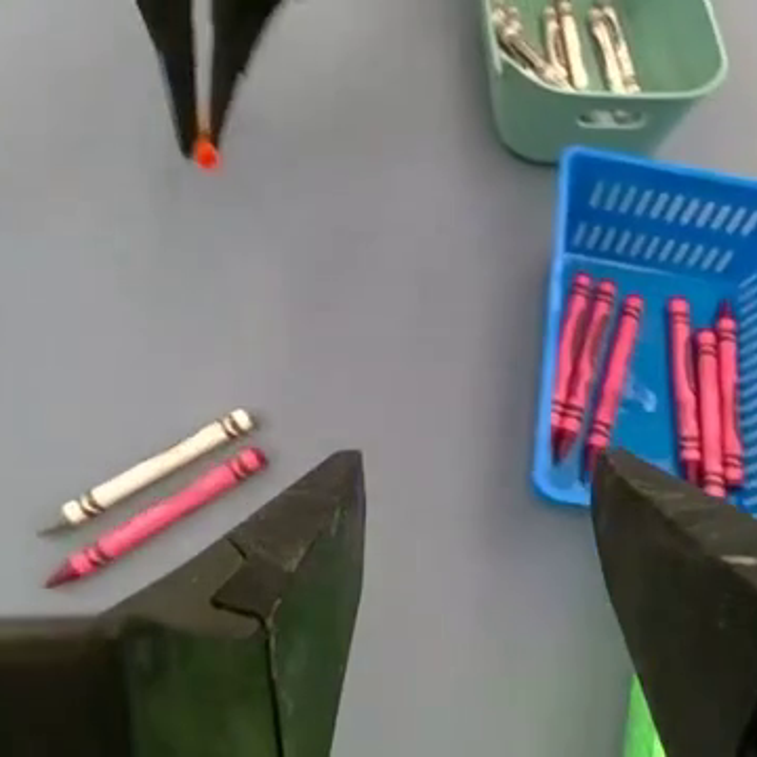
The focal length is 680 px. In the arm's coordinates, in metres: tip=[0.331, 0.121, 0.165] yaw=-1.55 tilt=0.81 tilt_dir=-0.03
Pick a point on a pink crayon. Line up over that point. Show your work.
Pink crayon: pixel (232, 472)
Spot straight below the gripper: (417, 616)
Gap right in the picture ≈ -0.074 m
Gap up in the picture ≈ 0.054 m
Picture right, in the arm's axes = (cos(yaw), sin(yaw)) = (cos(-1.55), sin(-1.55)) = (0.021, -1.000)
Picture up, in the arm's axes = (-sin(yaw), cos(yaw)) = (1.000, 0.021)
Move = gap right × picture right + gap up × picture up = -0.074 × (0.021, -1.000) + 0.054 × (1.000, 0.021) = (0.052, 0.075) m
Goal = tip + move = (0.331, 0.121) + (0.052, 0.075) = (0.383, 0.196) m
Distance to move = √(0.052² + 0.075²) = 0.091 m
Already lined up (within 0.02 m)? 0.091 ≥ 0.02, so no
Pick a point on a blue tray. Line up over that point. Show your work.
Blue tray: pixel (676, 230)
Spot straight below the gripper: (417, 616)
Gap right in the picture ≈ 0.117 m
Gap up in the picture ≈ 0.165 m
Picture right, in the arm's axes = (cos(yaw), sin(yaw)) = (cos(-1.55), sin(-1.55)) = (0.021, -1.000)
Picture up, in the arm's axes = (-sin(yaw), cos(yaw)) = (1.000, 0.021)
Move = gap right × picture right + gap up × picture up = 0.117 × (0.021, -1.000) + 0.165 × (1.000, 0.021) = (0.167, -0.114) m
Goal = tip + move = (0.331, 0.121) + (0.167, -0.114) = (0.498, 0.007) m
Distance to move = √(0.167² + (-0.114)²) = 0.202 m
Already lined up (within 0.02 m)? 0.202 ≥ 0.02, so no
